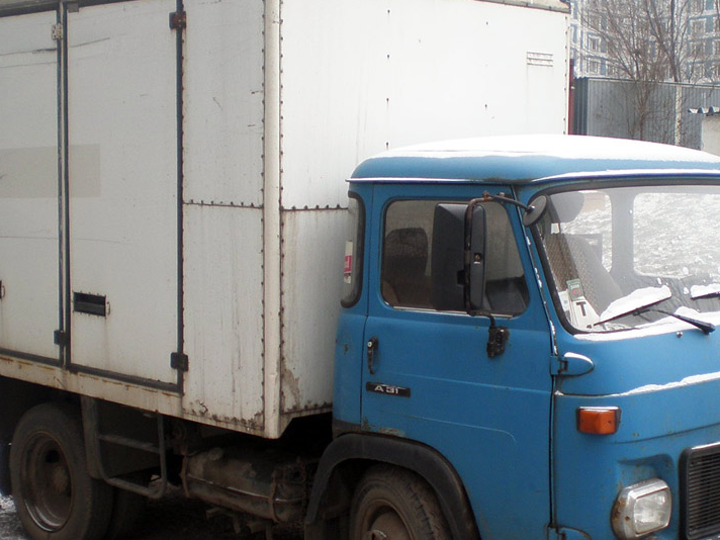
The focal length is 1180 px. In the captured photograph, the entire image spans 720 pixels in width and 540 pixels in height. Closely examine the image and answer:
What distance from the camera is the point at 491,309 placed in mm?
4836

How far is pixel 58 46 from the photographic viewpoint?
22.5ft

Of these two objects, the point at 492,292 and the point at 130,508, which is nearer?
the point at 492,292

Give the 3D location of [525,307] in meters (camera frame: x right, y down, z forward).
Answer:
(0.67, 0.15, 4.74)

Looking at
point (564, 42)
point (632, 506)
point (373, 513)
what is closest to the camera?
point (632, 506)

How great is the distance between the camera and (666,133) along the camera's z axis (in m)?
30.0

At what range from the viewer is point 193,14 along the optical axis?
5.90 metres

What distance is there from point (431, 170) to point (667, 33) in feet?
122

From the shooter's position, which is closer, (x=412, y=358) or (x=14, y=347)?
(x=412, y=358)

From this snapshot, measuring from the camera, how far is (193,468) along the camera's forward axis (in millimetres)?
6314

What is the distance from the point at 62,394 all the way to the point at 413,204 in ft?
10.2

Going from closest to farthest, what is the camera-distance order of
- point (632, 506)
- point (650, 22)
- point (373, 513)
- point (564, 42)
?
point (632, 506) → point (373, 513) → point (564, 42) → point (650, 22)

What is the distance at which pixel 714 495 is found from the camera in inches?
189

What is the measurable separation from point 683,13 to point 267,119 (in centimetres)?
4298

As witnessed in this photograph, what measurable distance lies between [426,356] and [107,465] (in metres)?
2.59

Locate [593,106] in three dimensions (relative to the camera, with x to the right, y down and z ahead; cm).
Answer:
(561, -393, 2830)

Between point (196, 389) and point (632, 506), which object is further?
point (196, 389)

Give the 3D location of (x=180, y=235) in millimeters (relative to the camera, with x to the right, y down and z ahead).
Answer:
(-905, -175, 6015)

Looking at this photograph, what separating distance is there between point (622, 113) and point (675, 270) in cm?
2508

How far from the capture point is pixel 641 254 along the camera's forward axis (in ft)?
16.2

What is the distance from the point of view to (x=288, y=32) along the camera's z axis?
549cm

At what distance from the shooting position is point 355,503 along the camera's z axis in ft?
17.9

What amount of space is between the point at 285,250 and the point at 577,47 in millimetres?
59801
